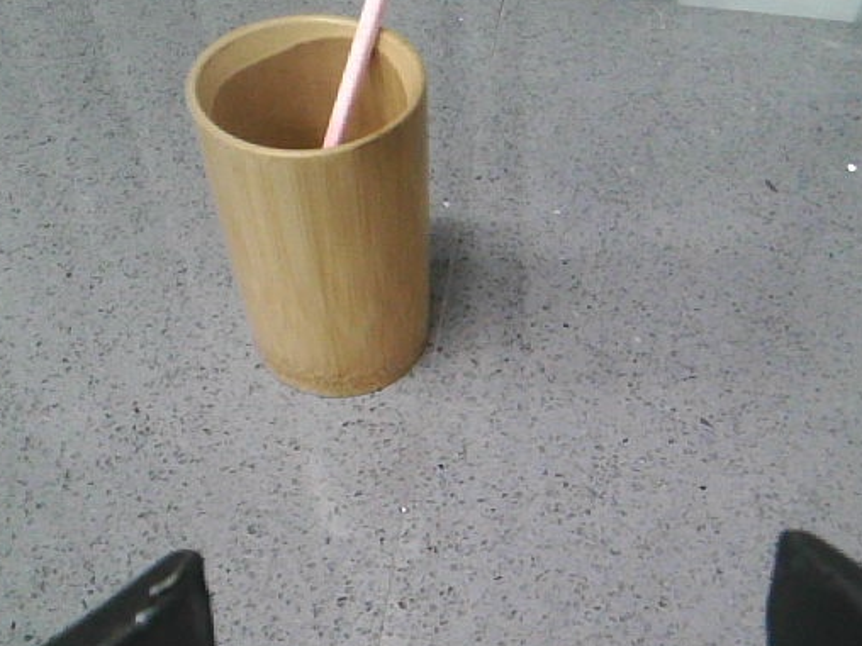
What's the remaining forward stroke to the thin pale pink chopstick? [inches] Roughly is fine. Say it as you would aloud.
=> Nine inches
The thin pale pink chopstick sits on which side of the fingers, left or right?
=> Left
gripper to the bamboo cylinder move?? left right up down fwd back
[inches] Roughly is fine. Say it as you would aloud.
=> Left by two inches, then up by one inch, then forward by seven inches
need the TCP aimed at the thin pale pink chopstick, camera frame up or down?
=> Up
